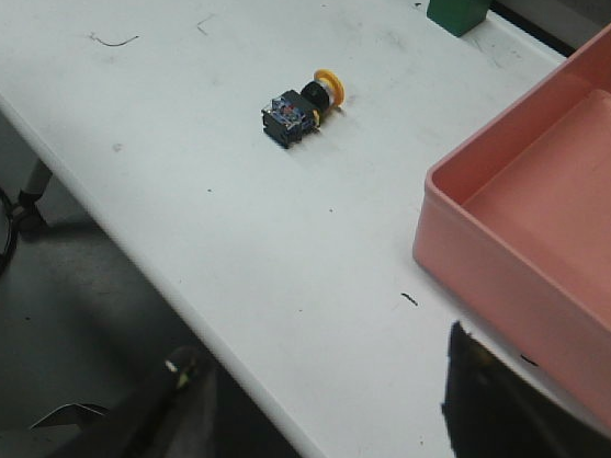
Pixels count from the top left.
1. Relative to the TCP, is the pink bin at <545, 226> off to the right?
yes
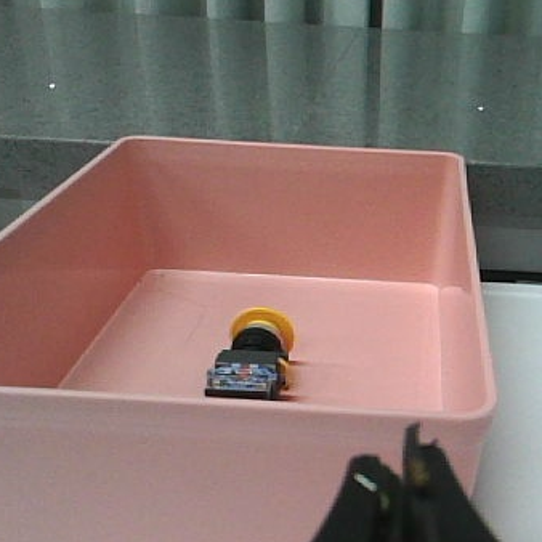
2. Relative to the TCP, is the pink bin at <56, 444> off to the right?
no
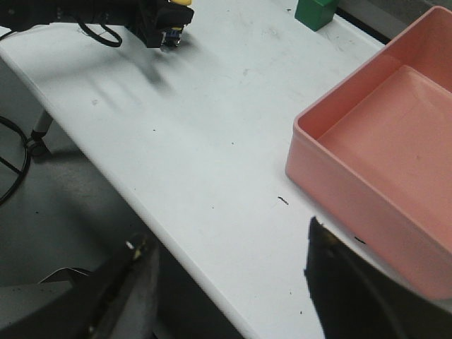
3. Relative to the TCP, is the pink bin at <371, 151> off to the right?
yes
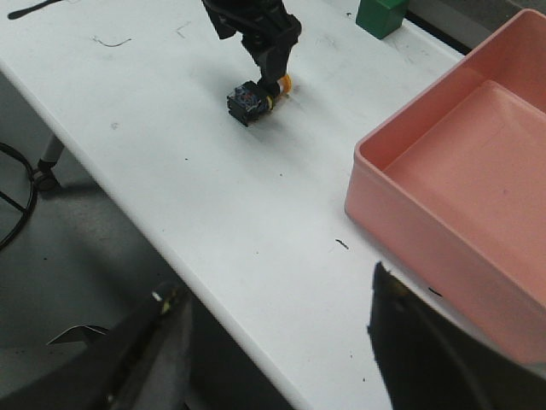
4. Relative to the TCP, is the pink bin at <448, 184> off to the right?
yes
